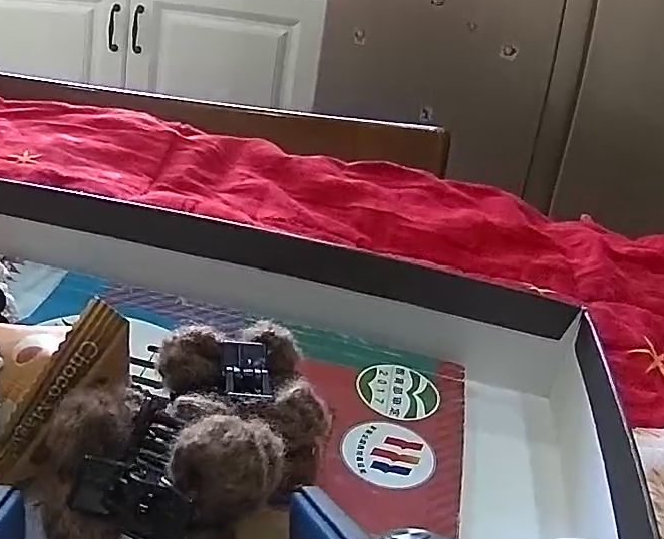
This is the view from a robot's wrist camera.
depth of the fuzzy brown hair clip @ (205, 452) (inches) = 6.0
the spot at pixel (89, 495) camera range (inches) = 5.9
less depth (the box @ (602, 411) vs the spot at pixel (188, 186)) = box @ (602, 411)
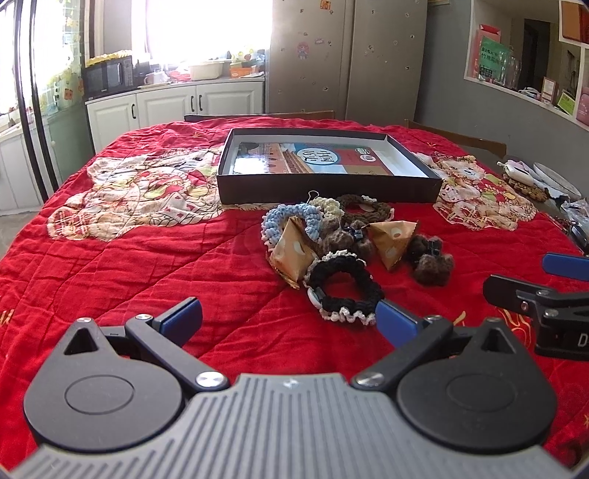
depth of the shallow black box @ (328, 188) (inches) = 13.6
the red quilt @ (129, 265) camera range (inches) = 9.6
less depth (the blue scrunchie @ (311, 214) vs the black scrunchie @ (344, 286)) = black scrunchie
